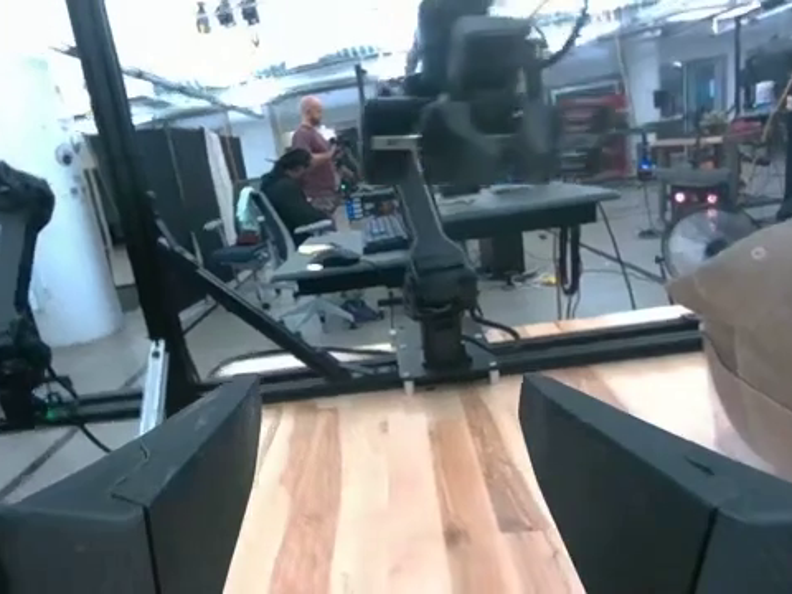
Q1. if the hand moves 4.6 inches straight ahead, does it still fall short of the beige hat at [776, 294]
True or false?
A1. true

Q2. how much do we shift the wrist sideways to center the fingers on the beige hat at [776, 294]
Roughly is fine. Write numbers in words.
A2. right: eleven inches

